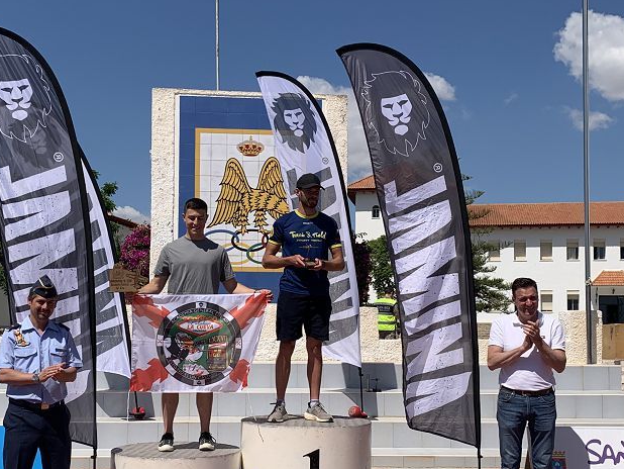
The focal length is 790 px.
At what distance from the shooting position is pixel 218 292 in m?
6.21

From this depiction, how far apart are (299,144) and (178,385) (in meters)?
3.60

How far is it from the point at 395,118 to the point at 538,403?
8.93 ft

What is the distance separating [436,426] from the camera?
680cm

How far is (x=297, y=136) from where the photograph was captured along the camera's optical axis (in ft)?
28.7

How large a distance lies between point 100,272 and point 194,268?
371 centimetres

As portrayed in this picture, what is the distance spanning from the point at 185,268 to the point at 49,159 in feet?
5.42

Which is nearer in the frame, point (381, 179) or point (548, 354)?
point (548, 354)

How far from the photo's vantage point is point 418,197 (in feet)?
22.6

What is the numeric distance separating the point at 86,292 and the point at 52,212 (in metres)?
0.73

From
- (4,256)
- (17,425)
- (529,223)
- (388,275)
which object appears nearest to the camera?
(17,425)

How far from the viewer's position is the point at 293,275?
6093mm

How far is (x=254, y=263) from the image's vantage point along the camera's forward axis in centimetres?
1232

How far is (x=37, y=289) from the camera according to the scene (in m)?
5.27

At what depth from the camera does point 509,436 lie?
5.71 m

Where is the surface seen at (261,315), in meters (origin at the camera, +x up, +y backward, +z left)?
(-0.64, -6.17, 0.40)

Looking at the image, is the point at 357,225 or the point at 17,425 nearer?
the point at 17,425

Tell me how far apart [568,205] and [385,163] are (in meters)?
52.0

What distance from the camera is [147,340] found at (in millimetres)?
5988

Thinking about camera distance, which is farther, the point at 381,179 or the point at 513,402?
the point at 381,179

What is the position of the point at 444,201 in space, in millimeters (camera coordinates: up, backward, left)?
(278, -6859, -1138)

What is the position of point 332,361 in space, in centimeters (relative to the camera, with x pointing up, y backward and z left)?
(-158, -976, -26)

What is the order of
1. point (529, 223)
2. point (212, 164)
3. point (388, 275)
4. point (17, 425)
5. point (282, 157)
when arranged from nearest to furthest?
point (17, 425) < point (282, 157) < point (212, 164) < point (388, 275) < point (529, 223)
